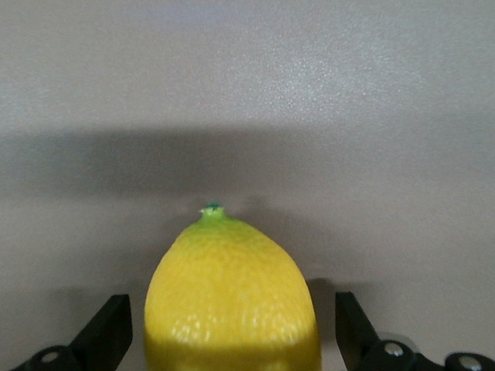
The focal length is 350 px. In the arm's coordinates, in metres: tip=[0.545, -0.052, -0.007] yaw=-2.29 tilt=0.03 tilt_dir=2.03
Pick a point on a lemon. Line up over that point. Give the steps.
Lemon: pixel (230, 305)
Where the gripper would land: (234, 298)
Offset right in the image ~ 0.002 m
Offset up in the image ~ 0.026 m (measured in the arm's xy plane; from this camera angle, the point appears below the landing spot)
Image right, in the arm's axes = (cos(yaw), sin(yaw)) = (cos(-2.29), sin(-2.29)) = (-0.659, -0.752)
Image up, in the arm's axes = (-sin(yaw), cos(yaw)) = (0.752, -0.659)
Move = offset right * image right + offset up * image up = 0.002 * (-0.659, -0.752) + 0.026 * (0.752, -0.659) = (0.018, -0.019) m
Target = tip + move = (0.545, -0.052) + (0.018, -0.019) = (0.563, -0.071) m
Distance to move = sqrt(0.018**2 + (-0.019)**2) = 0.026 m
Lined up to begin with (within 0.02 m)? 0.026 >= 0.02, so no
